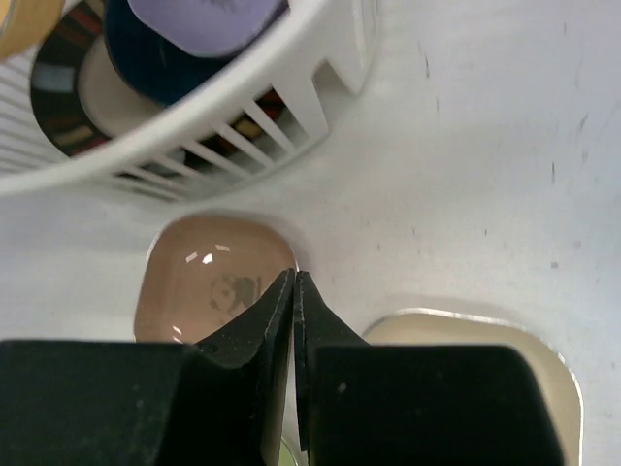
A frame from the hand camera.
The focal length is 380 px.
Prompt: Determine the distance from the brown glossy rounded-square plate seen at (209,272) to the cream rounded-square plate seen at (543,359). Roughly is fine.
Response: Around 271 mm

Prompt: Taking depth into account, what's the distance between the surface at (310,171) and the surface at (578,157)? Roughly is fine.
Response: Around 207 mm

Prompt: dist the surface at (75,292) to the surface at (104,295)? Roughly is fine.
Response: Around 40 mm

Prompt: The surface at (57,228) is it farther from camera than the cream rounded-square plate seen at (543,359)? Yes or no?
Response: Yes

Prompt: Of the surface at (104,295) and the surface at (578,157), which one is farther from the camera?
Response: The surface at (104,295)

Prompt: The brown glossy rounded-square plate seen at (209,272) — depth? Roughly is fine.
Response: Around 350 mm

